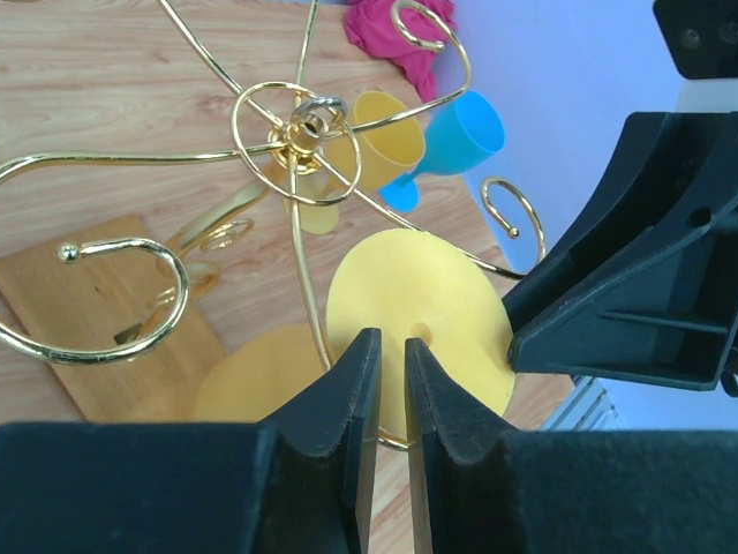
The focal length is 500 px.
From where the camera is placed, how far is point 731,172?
0.160m

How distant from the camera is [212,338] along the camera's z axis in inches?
18.08

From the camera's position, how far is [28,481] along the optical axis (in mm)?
33

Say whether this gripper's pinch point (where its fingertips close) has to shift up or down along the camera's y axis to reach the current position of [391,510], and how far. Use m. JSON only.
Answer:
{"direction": "down", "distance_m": 0.226}

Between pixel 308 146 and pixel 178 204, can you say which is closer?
pixel 308 146

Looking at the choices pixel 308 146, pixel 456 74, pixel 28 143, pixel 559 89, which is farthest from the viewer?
pixel 456 74

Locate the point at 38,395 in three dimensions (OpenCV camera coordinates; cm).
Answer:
(-25.2, 9.0, 38.8)

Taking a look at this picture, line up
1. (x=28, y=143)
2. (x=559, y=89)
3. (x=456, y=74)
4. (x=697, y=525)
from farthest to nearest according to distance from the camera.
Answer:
1. (x=456, y=74)
2. (x=559, y=89)
3. (x=28, y=143)
4. (x=697, y=525)

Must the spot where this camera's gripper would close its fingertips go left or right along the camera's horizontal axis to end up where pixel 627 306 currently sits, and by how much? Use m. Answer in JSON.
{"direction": "right", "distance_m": 0.085}

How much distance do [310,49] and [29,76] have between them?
355mm

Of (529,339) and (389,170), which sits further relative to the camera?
(389,170)

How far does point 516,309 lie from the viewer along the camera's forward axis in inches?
7.38

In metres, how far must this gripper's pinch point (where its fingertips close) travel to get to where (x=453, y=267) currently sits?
0.043

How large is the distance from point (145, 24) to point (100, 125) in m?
0.150

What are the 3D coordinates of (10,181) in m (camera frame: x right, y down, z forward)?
(-0.301, -0.080, 0.431)

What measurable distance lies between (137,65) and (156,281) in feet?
0.826

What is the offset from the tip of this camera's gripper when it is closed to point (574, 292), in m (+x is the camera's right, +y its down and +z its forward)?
(0.065, -0.015, 0.020)

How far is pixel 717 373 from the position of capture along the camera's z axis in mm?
174

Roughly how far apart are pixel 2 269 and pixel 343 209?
35.5 centimetres

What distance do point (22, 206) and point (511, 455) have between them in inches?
19.75

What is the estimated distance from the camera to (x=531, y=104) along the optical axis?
0.756 m

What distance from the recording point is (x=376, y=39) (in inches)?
29.53

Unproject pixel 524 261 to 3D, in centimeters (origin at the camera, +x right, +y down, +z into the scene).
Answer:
(26.9, -2.7, 85.0)

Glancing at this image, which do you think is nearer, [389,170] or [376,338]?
[376,338]

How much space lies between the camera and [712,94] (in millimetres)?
198

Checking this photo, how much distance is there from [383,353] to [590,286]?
0.076 m

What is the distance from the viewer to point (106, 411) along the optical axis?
39.3 centimetres
